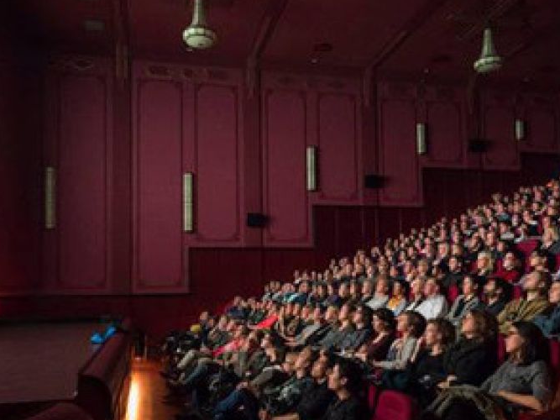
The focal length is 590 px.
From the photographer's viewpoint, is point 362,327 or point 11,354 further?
point 362,327

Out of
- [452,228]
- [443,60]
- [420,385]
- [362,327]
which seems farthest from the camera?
[443,60]

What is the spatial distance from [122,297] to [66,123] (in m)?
2.26

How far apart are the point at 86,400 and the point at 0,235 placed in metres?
4.84

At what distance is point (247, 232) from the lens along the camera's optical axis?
25.7 ft

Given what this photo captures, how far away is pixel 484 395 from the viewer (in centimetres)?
215

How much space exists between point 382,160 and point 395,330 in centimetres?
529

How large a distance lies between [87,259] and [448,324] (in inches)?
210

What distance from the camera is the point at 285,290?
676 centimetres

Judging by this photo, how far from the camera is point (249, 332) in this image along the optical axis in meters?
4.19

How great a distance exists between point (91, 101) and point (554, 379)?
657cm

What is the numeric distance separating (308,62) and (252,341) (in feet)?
16.9

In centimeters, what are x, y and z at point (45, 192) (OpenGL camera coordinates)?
(-281, 19, -708)

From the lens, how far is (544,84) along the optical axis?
924 centimetres

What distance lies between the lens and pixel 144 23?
6.90 m

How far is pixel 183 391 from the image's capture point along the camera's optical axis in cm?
445

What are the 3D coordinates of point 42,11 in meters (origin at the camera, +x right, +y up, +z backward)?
(-2.57, 2.13, -6.51)

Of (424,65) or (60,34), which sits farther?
(424,65)

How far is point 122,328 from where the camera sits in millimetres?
3624

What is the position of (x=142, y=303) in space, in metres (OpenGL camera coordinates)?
(-1.72, -1.18, -7.27)

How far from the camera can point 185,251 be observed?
24.8ft

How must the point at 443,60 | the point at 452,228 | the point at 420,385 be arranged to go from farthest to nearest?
the point at 443,60 > the point at 452,228 > the point at 420,385
